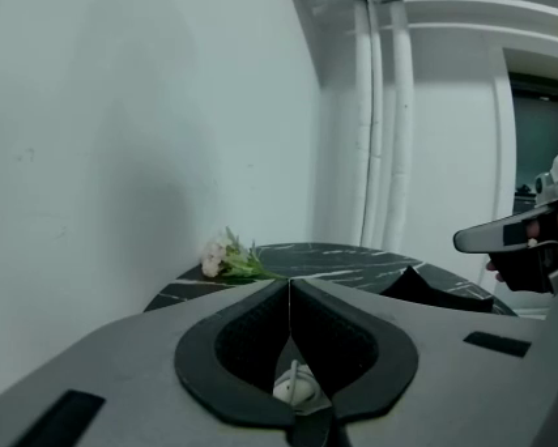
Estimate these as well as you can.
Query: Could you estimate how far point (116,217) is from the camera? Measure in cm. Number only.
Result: 32.7
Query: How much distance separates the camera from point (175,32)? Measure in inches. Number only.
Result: 11.6
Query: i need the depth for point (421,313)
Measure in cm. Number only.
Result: 6.9
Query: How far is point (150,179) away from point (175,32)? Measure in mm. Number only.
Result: 356
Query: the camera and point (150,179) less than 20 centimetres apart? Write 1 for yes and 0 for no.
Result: 0
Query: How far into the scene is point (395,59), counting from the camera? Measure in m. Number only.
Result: 0.633
